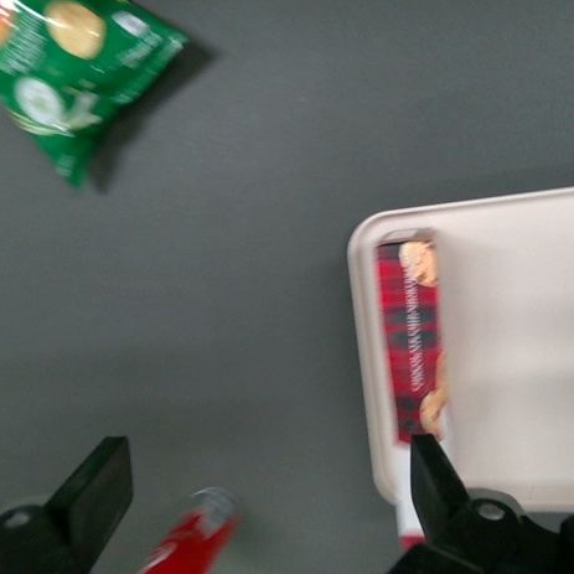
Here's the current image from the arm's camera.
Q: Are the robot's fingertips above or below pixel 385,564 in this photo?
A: above
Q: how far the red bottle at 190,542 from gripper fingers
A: roughly 319mm
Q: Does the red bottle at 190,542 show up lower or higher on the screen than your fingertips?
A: lower
